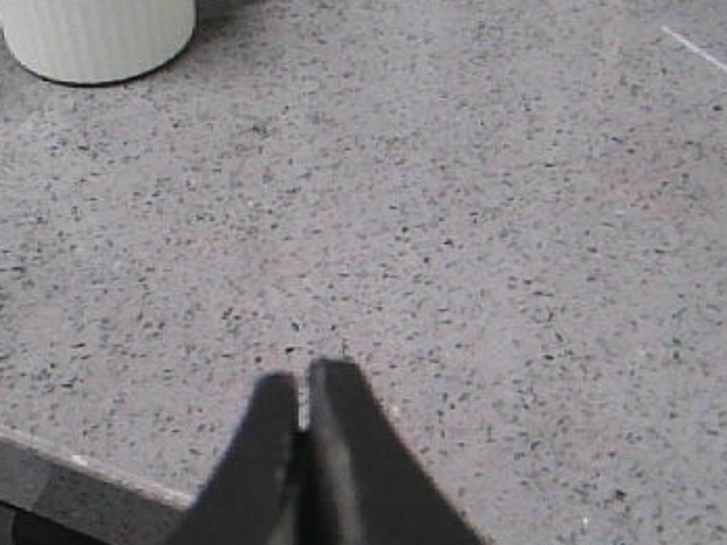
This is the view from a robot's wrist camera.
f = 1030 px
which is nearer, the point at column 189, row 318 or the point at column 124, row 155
the point at column 189, row 318
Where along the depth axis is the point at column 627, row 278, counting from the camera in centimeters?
~32.6 centimeters
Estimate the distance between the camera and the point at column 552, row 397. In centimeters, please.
~29.5 centimeters
